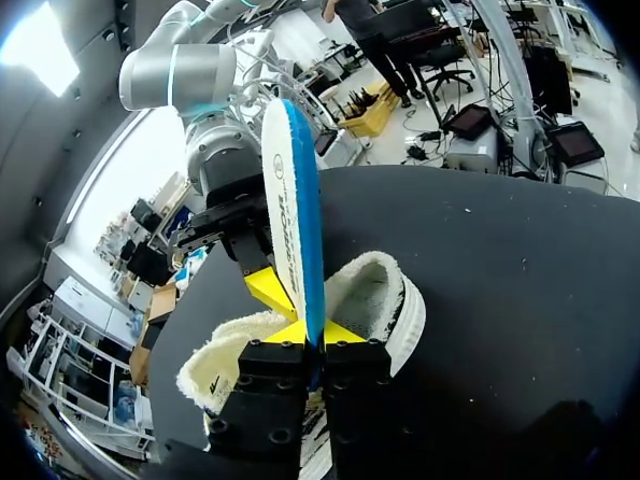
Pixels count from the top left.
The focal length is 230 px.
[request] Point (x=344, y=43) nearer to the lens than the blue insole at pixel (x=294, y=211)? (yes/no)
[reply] no
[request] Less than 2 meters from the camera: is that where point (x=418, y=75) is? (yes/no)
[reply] yes
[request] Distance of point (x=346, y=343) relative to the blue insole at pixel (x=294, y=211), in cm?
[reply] Around 6 centimeters.
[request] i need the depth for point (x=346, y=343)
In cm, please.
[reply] It's about 9 centimeters away.
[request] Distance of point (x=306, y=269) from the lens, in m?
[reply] It's 0.08 meters away.
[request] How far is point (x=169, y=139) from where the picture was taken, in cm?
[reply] That's 341 centimeters.
